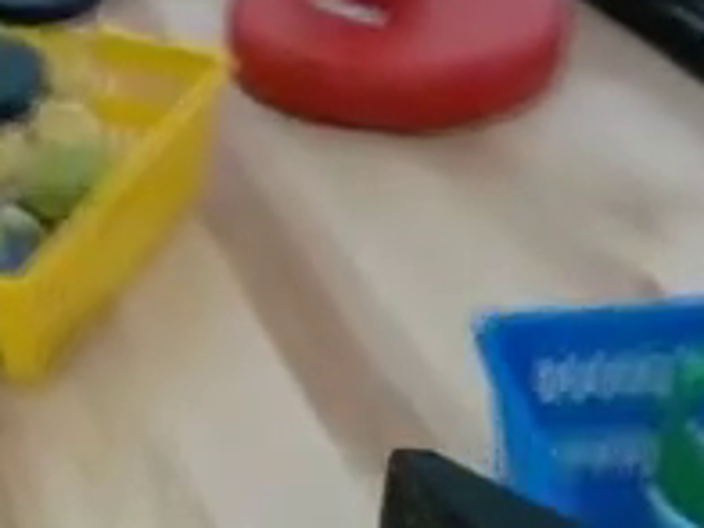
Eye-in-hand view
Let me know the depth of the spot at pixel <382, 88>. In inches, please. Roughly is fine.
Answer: about 19in
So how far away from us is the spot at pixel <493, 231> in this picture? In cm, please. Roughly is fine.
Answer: about 45cm
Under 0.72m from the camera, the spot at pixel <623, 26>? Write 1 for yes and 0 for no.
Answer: 1
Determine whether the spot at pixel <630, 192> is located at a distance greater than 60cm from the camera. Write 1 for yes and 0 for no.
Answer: 0
